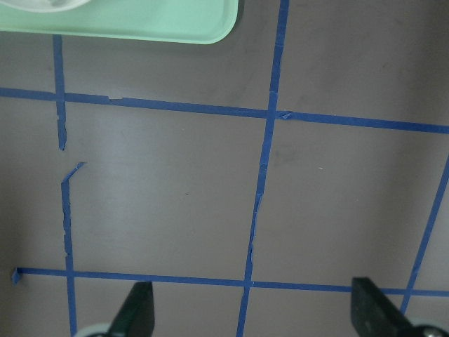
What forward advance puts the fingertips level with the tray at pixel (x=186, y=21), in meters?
0.209m
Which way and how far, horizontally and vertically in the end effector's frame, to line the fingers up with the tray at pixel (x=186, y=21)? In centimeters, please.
5.6cm left / 19.6cm up
